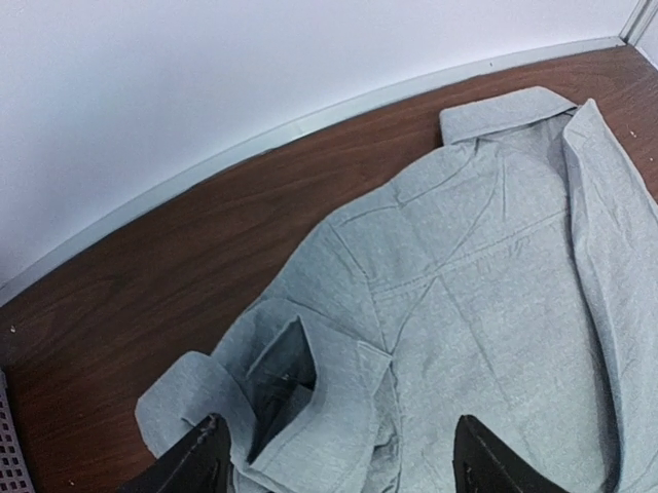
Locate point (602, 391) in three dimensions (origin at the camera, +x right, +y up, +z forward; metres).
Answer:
(0.197, -0.100, 0.191)

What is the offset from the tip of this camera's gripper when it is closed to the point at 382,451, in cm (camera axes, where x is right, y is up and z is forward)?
(2.7, -6.8, 9.8)

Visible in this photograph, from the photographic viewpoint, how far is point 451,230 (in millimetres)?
237

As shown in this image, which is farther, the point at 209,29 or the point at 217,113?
the point at 217,113

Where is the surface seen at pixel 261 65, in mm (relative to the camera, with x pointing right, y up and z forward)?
(-58, 145, 231)

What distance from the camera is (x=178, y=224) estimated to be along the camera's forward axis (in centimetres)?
25.9

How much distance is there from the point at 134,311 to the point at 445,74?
36.1 centimetres

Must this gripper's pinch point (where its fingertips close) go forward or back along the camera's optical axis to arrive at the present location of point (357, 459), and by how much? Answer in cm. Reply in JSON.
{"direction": "forward", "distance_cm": 7.2}

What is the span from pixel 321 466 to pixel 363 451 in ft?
0.081

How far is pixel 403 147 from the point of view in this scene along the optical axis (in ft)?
0.897

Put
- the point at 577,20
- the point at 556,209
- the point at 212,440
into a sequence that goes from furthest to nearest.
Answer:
the point at 577,20
the point at 556,209
the point at 212,440

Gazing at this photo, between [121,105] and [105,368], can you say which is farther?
[105,368]

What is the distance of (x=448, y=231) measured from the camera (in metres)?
0.237

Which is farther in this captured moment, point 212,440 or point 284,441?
point 284,441

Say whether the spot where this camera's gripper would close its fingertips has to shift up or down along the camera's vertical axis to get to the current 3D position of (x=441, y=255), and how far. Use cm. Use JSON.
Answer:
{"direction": "up", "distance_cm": 5.4}

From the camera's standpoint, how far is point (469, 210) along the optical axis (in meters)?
0.239

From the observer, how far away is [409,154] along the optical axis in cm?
27.1

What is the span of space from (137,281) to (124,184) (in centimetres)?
8.9

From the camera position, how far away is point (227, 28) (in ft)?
0.622

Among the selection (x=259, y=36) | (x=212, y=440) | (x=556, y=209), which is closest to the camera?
(x=212, y=440)

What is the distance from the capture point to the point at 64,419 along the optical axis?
0.669 ft

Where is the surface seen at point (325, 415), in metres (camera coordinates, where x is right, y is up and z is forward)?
(-0.006, -0.077, 0.156)

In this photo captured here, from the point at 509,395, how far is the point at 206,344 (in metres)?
0.209

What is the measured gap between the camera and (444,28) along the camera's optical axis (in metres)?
0.266

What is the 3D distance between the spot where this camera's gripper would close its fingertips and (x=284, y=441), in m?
0.075

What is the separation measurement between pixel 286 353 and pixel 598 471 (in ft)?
0.795

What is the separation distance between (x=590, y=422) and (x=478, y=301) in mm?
130
